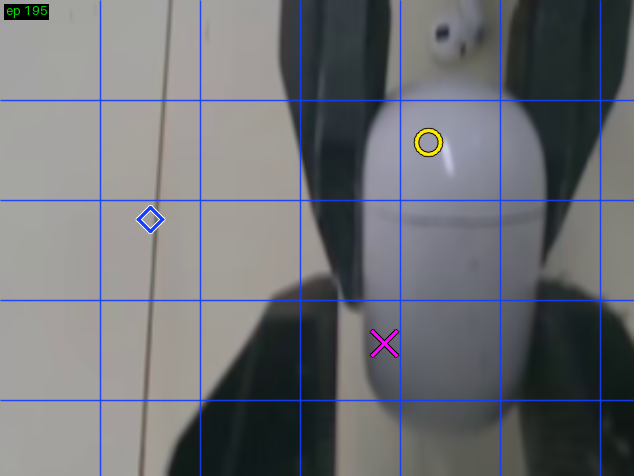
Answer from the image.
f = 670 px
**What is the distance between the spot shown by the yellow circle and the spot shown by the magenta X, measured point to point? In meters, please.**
0.025 m

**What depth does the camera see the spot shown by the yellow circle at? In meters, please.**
I'd estimate 0.075 m.

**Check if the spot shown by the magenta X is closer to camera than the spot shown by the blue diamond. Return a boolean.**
True

